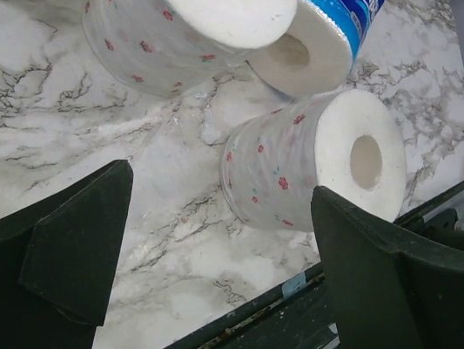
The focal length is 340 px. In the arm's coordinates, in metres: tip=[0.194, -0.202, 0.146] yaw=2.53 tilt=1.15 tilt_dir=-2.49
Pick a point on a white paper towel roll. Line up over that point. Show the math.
White paper towel roll: pixel (179, 8)
Spot straight below the gripper: (124, 202)
Offset right in the image ≈ -0.014 m, after correcting for the viewing angle (in raw pixels, the point is right of the landing spot)
Offset up in the image ≈ 0.093 m
Image right, in the arm's axes = (cos(yaw), sin(yaw)) = (cos(2.53), sin(2.53)) = (-0.819, 0.574)
Image up, in the arm's axes = (-sin(yaw), cos(yaw)) = (-0.574, -0.819)
Move = offset right × image right + offset up × image up = -0.014 × (-0.819, 0.574) + 0.093 × (-0.574, -0.819) = (-0.042, -0.084) m
Goal = tip + move = (0.194, -0.202) + (-0.042, -0.084) = (0.152, -0.286) m
Distance to move = √((-0.042)² + (-0.084)²) = 0.094 m
Lined up before the move (within 0.02 m)? 0.094 ≥ 0.02, so no
